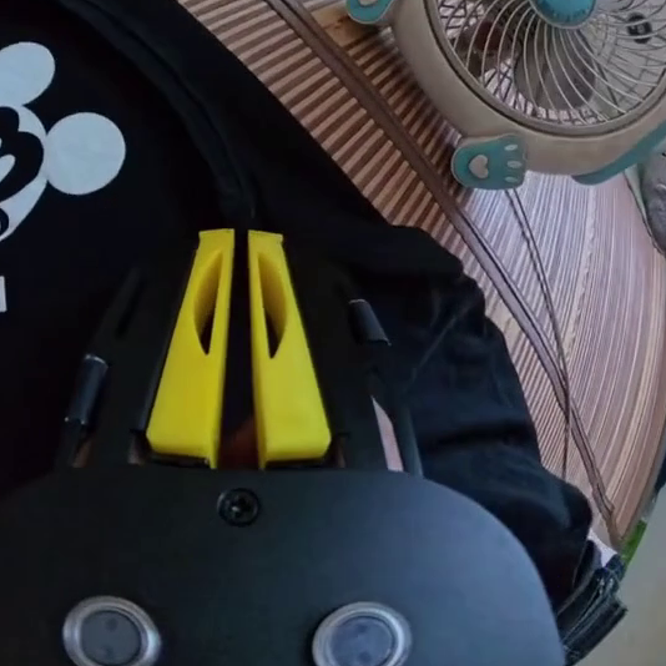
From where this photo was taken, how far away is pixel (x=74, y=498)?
About 4.5 cm.
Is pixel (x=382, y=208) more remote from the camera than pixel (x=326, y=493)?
yes
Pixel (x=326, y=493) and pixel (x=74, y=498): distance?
My estimate is 4.1 cm.
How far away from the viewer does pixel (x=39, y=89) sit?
Its depth is about 11.7 cm.
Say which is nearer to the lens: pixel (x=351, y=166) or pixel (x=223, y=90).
pixel (x=223, y=90)
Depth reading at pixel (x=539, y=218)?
It's roughly 40.2 cm from the lens.
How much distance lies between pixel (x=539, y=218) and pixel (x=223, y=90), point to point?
They're about 40.3 cm apart.
